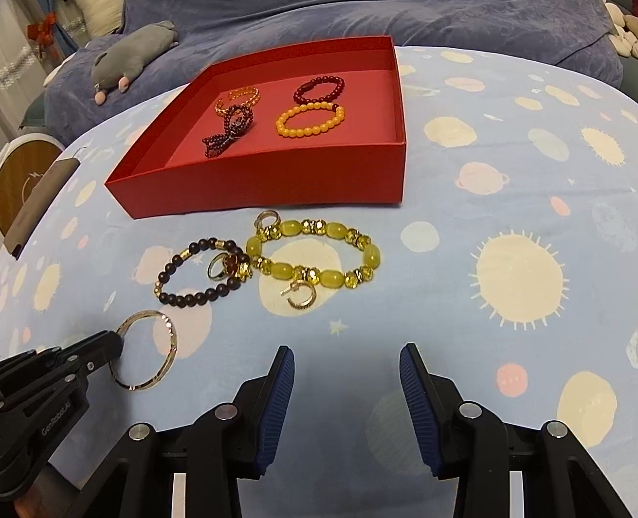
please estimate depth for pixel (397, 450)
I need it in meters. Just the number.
0.120
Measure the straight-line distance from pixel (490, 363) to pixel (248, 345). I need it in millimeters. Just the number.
134
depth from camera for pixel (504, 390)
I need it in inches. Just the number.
4.8
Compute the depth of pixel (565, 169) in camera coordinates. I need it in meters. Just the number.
0.192
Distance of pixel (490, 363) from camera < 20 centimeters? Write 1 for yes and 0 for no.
1
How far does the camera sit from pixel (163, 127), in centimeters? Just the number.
27.5
